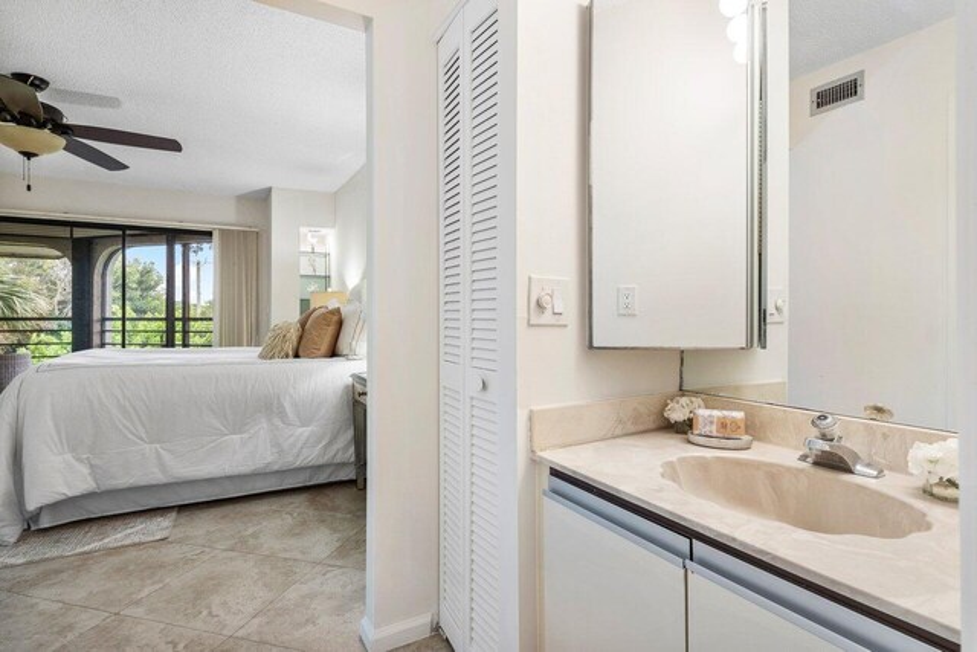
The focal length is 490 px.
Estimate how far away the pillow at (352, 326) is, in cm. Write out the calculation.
Endpoints: (356, 303), (349, 358)
Actual span ≈ 39.3 cm
Apparent span = √((356 − 349)² + (358 − 303)²) = 55 px
Depth = focal length × actual span ÷ apparent span = 490 × 39.3 ÷ 55 = 350.1 cm
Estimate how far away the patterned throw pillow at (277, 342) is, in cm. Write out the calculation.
Endpoints: (258, 357), (299, 323)
Actual span ≈ 37.9 cm
Apparent span = √((299 − 258)² + (357 − 323)²) = 53 px
Depth = focal length × actual span ÷ apparent span = 490 × 37.9 ÷ 53 = 350.4 cm
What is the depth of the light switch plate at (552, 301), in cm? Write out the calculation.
Endpoints: (548, 276), (548, 326)
Actual span ≈ 12.8 cm
Apparent span = 326 − 276 = 50 px
Depth = focal length × actual span ÷ apparent span = 490 × 12.8 ÷ 50 = 125.4 cm
